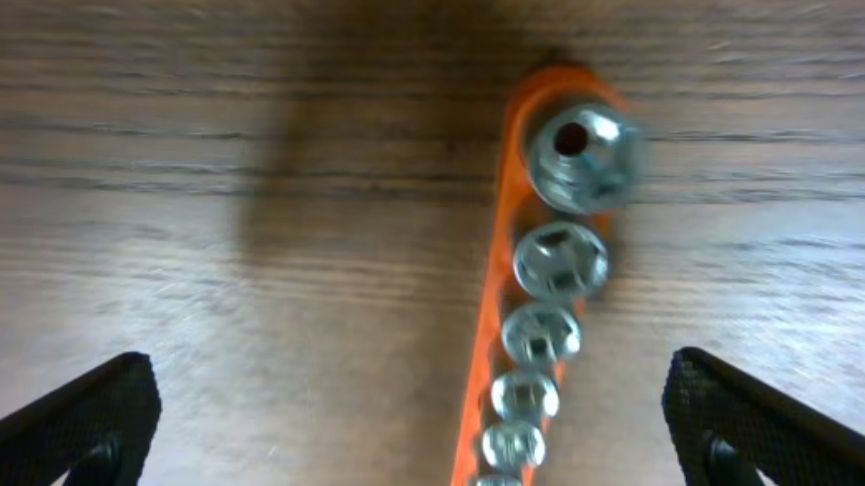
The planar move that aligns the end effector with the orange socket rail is 2.4 cm to the right and 5.0 cm up.
